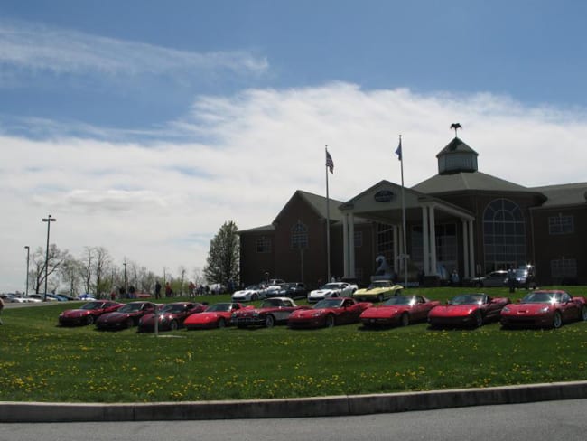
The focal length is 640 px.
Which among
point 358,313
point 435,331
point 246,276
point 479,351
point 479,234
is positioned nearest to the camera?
point 479,351

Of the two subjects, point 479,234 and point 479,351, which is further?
point 479,234

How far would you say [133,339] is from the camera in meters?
21.0

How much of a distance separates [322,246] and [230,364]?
56.7 m

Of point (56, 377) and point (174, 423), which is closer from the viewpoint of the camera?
point (174, 423)

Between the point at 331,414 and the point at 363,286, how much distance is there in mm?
48139

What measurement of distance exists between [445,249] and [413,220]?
407cm

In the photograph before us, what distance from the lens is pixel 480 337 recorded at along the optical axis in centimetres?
1777

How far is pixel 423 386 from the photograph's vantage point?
1021 cm

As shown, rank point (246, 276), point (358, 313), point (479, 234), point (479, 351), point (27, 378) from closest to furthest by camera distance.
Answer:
point (27, 378) < point (479, 351) < point (358, 313) < point (479, 234) < point (246, 276)

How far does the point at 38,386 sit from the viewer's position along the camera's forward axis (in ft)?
35.8

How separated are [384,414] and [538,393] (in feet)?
8.19

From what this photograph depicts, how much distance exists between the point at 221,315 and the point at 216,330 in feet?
3.56

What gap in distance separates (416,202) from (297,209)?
917 inches

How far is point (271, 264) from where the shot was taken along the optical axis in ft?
245

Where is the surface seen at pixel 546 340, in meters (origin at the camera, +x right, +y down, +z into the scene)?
(6.41, 3.03, 16.25)

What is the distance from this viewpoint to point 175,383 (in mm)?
10992

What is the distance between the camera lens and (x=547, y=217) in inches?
2266

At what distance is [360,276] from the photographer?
68188mm

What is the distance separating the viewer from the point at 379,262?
61.0 metres

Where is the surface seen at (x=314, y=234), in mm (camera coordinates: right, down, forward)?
(2332, 1538, 70562)

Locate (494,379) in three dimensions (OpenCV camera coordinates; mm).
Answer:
(3346, 2639, 10695)

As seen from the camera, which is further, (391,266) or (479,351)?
(391,266)
